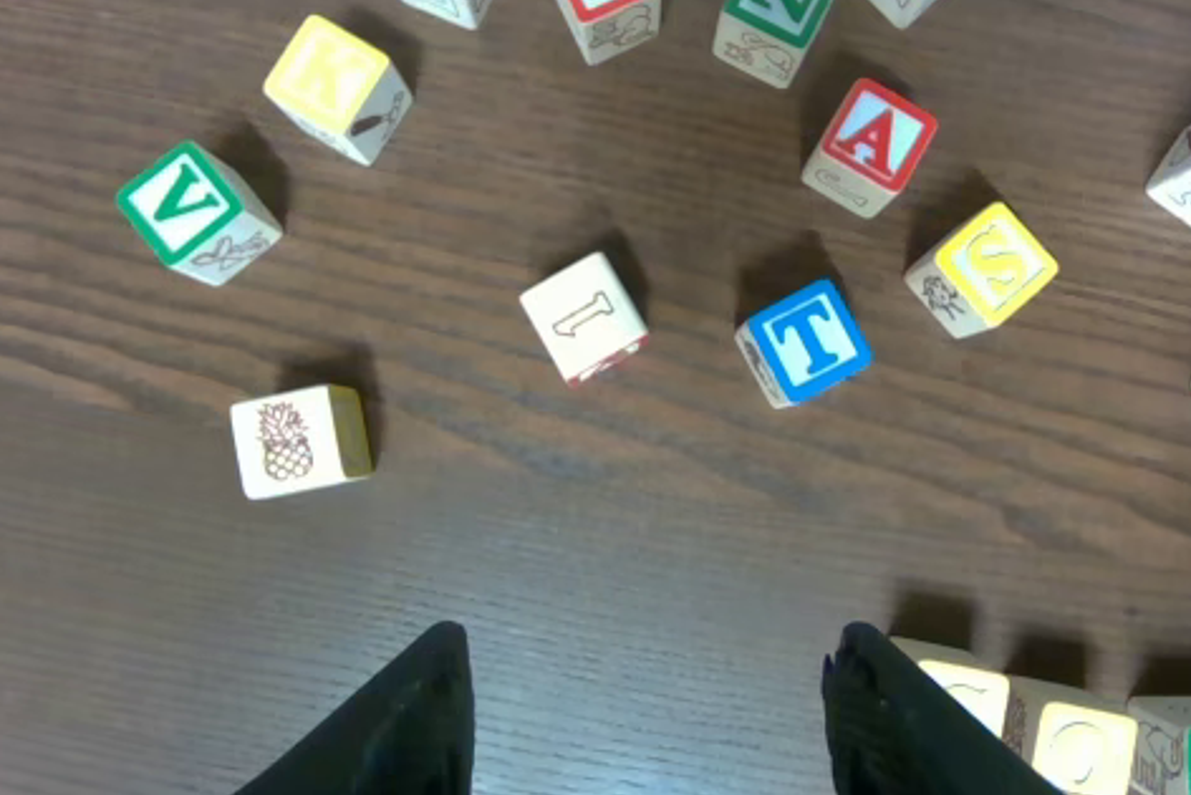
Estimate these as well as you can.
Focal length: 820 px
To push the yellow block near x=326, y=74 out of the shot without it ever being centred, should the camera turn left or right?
Right.
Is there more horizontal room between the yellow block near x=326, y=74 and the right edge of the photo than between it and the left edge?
Yes.
